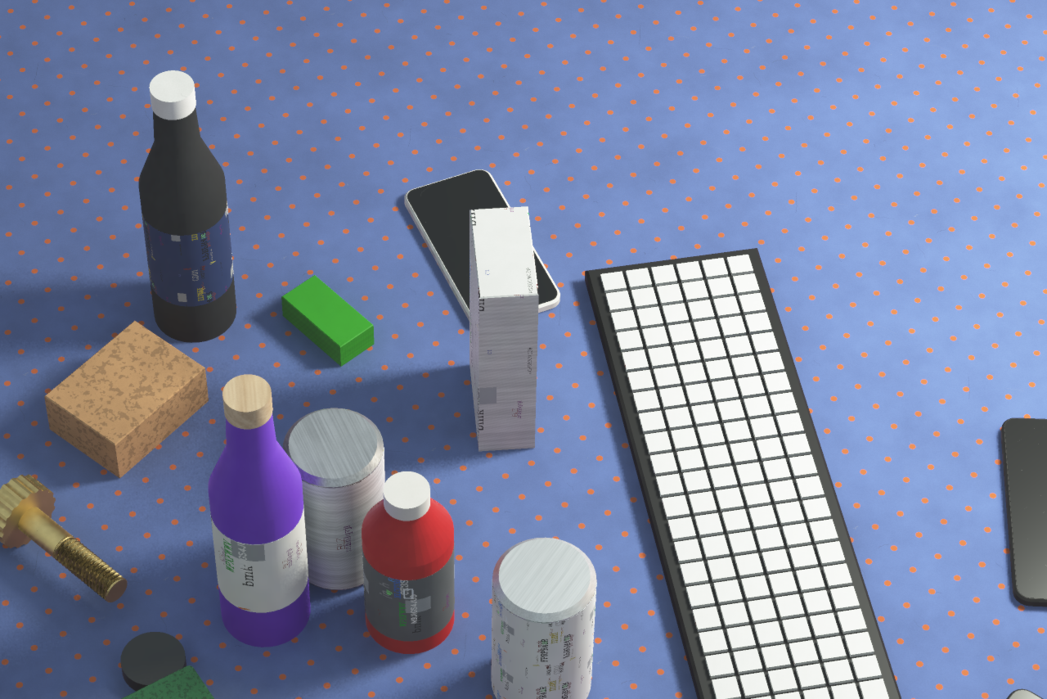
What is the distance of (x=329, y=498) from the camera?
1991mm

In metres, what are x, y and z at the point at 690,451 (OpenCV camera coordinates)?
(0.117, 0.071, 2.133)

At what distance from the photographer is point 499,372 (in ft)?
6.847

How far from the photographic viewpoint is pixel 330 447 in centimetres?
199.8

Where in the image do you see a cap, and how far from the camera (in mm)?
(150, 659), 2022 mm

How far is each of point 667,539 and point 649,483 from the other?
0.163ft

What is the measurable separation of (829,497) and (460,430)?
26.5 centimetres

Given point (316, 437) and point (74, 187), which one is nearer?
point (316, 437)

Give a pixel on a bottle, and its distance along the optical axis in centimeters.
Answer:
(258, 523), 193.8 centimeters

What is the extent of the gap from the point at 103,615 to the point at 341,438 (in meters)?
0.210

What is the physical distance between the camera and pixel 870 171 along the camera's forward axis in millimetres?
2332

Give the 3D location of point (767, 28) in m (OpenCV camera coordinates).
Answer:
(0.194, -0.255, 2.431)

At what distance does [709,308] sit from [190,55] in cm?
48.1

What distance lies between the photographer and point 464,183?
2307 mm

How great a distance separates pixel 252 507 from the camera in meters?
1.931

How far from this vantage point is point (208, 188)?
2.108m

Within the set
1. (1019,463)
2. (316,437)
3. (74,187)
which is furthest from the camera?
(74,187)

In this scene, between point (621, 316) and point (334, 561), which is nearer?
point (334, 561)

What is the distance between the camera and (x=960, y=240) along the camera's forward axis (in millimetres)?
2288
